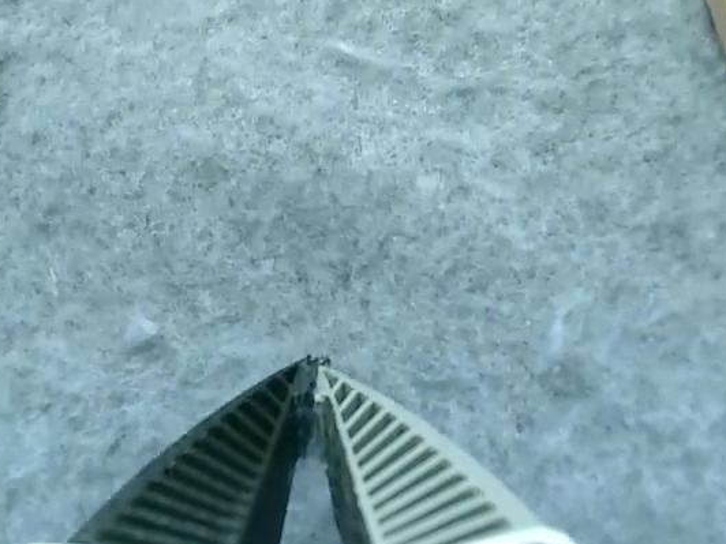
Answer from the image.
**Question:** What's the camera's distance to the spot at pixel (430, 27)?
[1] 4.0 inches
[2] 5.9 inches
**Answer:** 2

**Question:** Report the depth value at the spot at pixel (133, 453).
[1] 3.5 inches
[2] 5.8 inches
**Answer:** 2

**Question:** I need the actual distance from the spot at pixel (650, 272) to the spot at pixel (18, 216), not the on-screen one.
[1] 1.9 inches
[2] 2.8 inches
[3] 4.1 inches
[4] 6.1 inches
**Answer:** 4

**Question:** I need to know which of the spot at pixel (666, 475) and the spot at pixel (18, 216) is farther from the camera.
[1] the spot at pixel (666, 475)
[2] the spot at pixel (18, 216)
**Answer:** 2

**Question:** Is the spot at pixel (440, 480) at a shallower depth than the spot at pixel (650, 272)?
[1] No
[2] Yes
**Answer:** 2

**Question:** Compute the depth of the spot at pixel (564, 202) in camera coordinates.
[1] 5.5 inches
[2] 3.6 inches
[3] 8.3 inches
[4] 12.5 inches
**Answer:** 1

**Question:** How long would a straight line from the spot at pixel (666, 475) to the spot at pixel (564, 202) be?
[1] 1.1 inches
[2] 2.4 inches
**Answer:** 2

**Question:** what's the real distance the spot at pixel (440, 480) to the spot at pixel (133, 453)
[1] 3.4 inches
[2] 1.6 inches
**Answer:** 1

